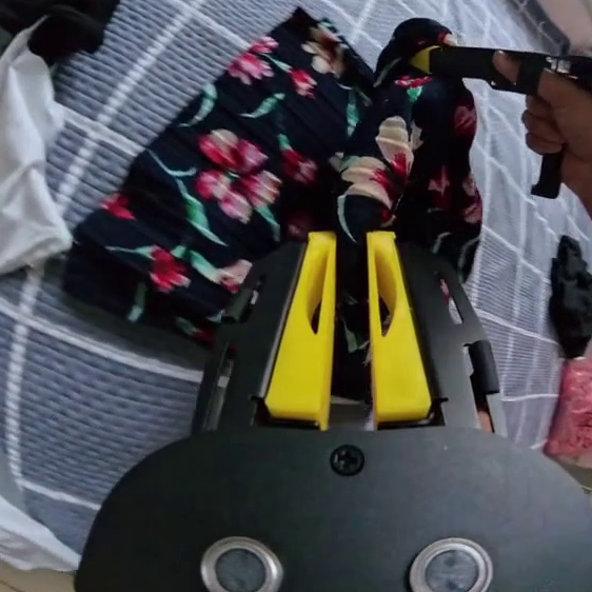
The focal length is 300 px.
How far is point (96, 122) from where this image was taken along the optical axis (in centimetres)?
19.1

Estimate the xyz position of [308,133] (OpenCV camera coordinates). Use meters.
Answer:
(0.008, -0.168, 0.279)

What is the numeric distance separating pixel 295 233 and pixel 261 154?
83 millimetres

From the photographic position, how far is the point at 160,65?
20.5 cm

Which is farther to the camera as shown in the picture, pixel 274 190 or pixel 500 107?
pixel 500 107

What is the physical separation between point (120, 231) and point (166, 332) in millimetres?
88

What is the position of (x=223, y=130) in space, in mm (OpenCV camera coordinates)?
(-71, -146, 240)

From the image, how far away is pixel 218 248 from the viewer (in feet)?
0.771

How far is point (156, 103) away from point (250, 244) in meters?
0.153

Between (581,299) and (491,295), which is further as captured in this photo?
(581,299)

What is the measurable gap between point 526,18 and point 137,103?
172.4 cm

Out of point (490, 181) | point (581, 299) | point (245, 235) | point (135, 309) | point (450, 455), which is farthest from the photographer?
point (581, 299)

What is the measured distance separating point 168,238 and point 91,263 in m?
0.063

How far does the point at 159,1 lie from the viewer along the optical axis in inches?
7.27

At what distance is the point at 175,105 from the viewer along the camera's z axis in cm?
22.0

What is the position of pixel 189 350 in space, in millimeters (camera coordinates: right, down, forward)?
(-91, 48, 248)

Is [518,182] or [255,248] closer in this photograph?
[255,248]

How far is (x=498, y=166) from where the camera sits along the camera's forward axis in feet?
1.589

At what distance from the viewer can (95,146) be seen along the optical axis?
0.195 m

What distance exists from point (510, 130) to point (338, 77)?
0.546 metres

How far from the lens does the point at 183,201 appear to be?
22.3 cm

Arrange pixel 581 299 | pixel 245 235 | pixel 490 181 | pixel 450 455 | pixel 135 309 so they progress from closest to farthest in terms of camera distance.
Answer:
1. pixel 450 455
2. pixel 135 309
3. pixel 245 235
4. pixel 490 181
5. pixel 581 299

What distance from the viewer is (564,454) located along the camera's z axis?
660 mm
